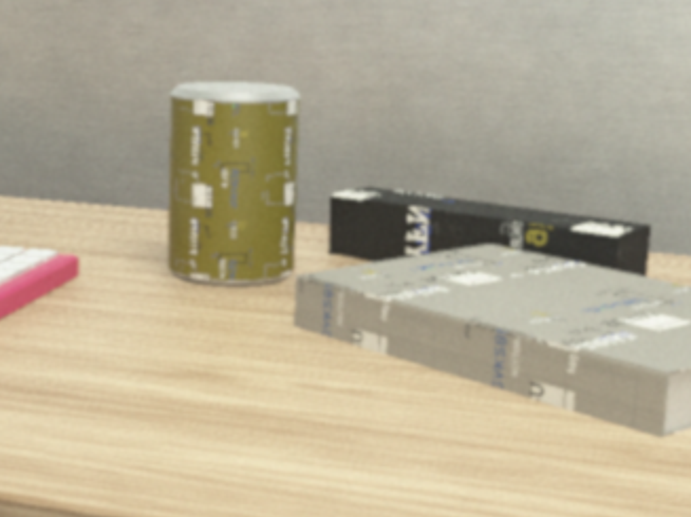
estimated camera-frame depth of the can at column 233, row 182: 82.0 centimetres.
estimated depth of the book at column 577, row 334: 65.2 centimetres.
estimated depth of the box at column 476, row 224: 87.8 centimetres.
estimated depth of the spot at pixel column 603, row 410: 62.0 centimetres.
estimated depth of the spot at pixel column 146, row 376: 65.4 centimetres.
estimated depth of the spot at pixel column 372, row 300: 71.1 centimetres.
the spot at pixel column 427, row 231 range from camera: 89.7 centimetres.
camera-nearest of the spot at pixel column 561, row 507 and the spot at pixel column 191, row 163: The spot at pixel column 561, row 507.
